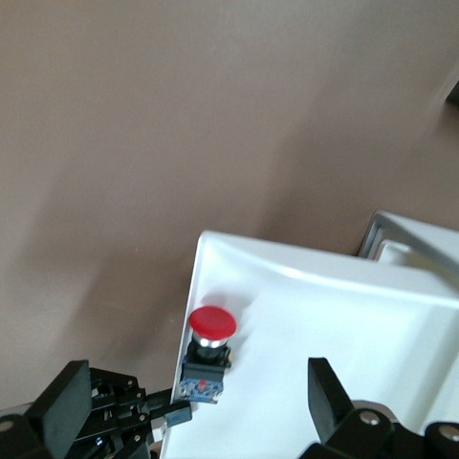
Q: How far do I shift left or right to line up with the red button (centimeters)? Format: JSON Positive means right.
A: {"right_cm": 0.5}
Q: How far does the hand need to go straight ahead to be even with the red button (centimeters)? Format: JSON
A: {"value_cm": 11.8}
